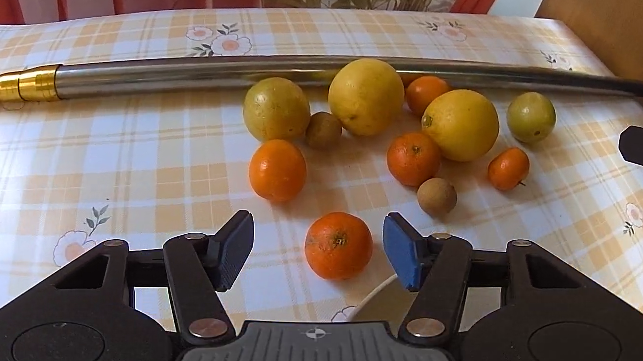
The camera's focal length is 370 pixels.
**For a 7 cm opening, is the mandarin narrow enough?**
Yep

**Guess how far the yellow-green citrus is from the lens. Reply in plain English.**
From the lens, the yellow-green citrus is about 23.8 cm away.

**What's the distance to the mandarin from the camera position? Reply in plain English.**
From the lens, the mandarin is about 19.0 cm away.

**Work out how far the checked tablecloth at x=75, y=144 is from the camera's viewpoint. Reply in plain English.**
The distance from the camera to the checked tablecloth is 23.5 cm.

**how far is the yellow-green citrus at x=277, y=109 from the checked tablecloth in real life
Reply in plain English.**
Measured point to point, the checked tablecloth and the yellow-green citrus are 15.7 cm apart.

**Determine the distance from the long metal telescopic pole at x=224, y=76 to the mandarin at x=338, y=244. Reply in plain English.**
The distance from the long metal telescopic pole to the mandarin is 16.0 cm.

